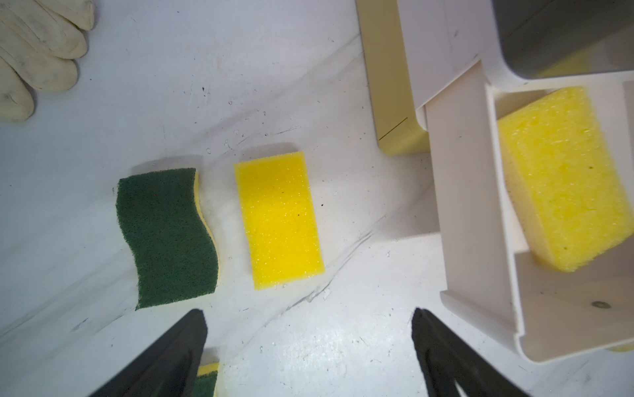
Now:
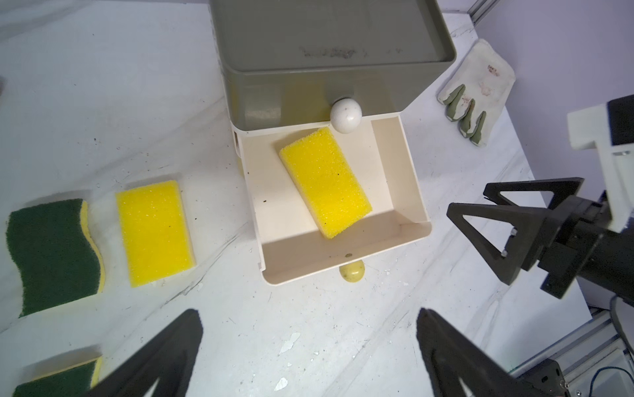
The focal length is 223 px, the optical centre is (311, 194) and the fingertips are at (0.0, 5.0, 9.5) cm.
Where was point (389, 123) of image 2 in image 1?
out of view
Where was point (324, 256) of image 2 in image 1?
[533, 292]
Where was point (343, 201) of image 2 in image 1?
[594, 213]
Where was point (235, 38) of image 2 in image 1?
out of view
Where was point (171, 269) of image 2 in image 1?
[300, 271]
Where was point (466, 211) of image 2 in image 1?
out of view
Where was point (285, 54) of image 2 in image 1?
out of view
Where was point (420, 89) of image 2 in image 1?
out of view
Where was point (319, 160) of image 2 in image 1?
[562, 141]
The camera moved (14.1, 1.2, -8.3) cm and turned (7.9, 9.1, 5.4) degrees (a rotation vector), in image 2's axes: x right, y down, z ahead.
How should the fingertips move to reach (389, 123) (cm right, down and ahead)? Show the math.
In image 1: out of view, so can't triangulate
Estimated depth ≈ 29.3 cm
Right of the camera ≈ 10.3 cm
Down from the camera ≈ -8.7 cm
From the fingertips = (right, down, depth) - fingertips = (10.3, -8.7, 29.3) - (0.0, 5.0, 9.5) = (10.3, -13.7, 19.8) cm
If I closed now, would that point be between the fingertips? no
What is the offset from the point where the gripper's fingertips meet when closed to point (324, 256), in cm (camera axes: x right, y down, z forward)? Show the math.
In image 1: (533, 292)
Lens distortion: small
Without the rotation = (533, 292) rotated by (-7.9, -9.1, -5.4) degrees = (491, 296)
Shift in x = 491 - 324 = 167 px
Pixels from centre = 491 - 311 = 180 px
Depth = (focal length × move right - pixels from centre × move ahead) / shift = (223 × 14.1 - 180 × (-8.3)) / 167 = (3144.3 - (-1494)) / 167 = 4638.3 / 167 = 27.8 cm
Right of the camera ≈ 1.5 cm
Down from the camera ≈ 7.2 cm
From the fingertips = (right, down, depth) - fingertips = (1.5, 7.2, 27.8) - (0.0, 5.0, 9.5) = (1.5, 2.2, 18.3) cm
If I closed now, would that point be between the fingertips? no
